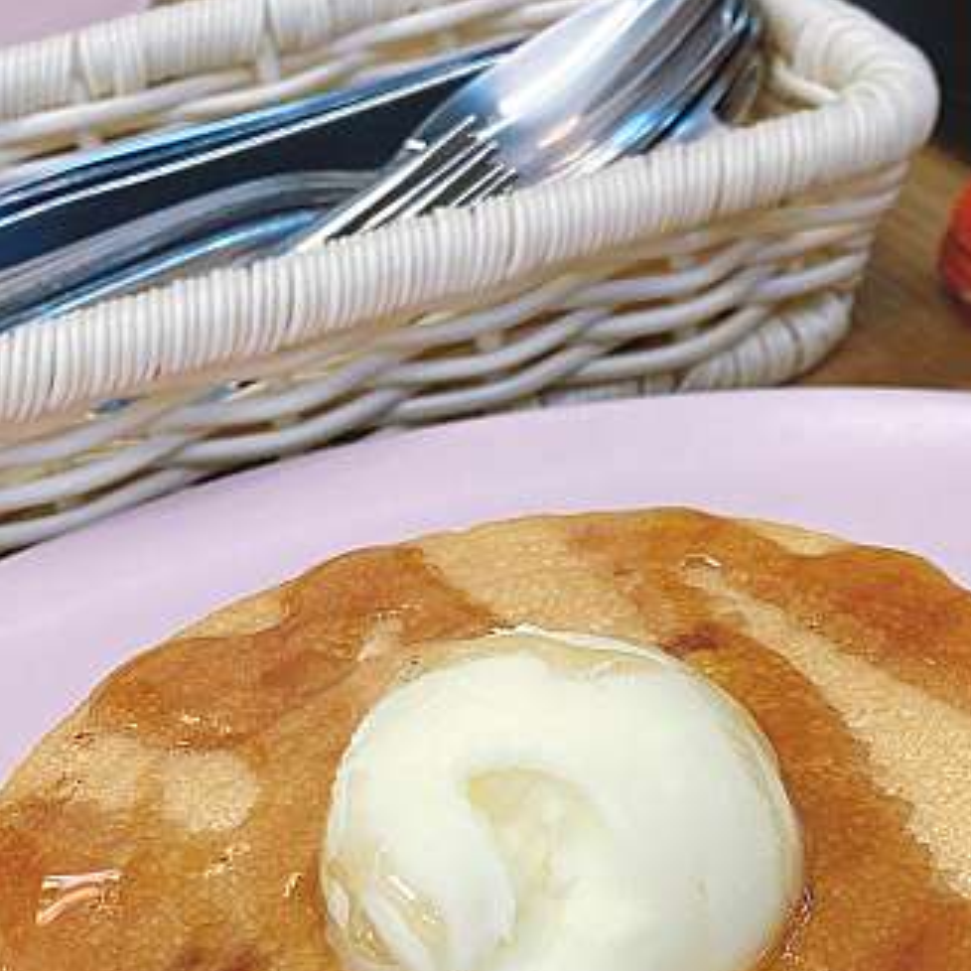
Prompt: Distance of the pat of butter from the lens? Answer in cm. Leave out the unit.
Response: 35.1

